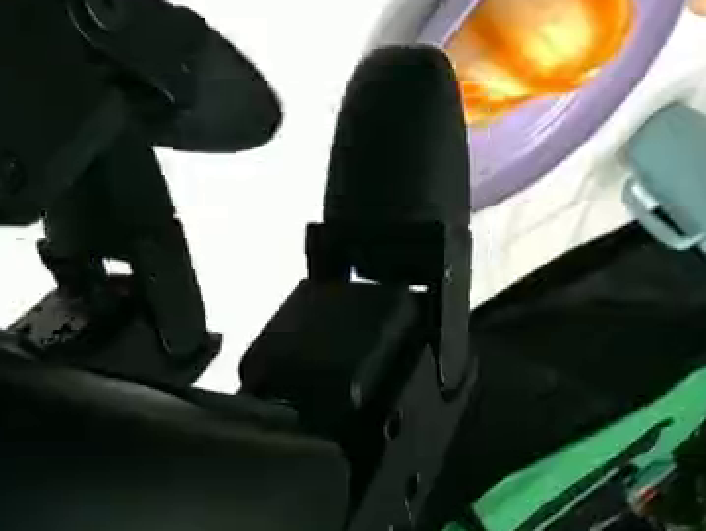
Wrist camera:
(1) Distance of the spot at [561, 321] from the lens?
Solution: It's about 41.3 inches away.
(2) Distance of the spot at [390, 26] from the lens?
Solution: It's about 13.0 inches away.
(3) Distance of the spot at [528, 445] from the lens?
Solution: It's about 37.8 inches away.
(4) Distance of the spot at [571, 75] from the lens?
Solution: It's about 14.4 inches away.
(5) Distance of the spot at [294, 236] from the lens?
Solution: It's about 15.8 inches away.
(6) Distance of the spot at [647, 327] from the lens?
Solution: It's about 41.5 inches away.
